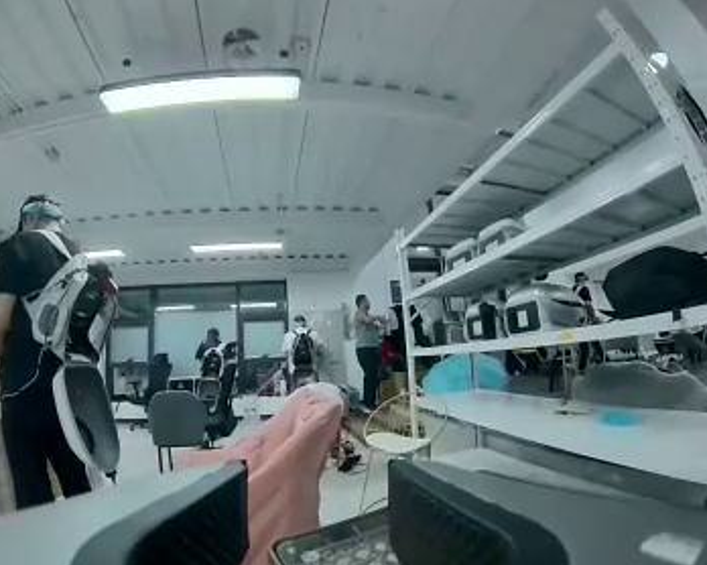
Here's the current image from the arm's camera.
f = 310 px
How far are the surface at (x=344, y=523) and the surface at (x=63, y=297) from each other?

roughly 1.18m

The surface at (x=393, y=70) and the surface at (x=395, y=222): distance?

roughly 2.48m

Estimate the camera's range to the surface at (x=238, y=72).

roughly 1.49m

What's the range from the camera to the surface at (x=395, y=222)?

roughly 4.36m

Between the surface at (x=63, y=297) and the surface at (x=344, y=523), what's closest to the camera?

the surface at (x=344, y=523)

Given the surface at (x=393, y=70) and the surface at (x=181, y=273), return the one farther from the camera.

the surface at (x=181, y=273)

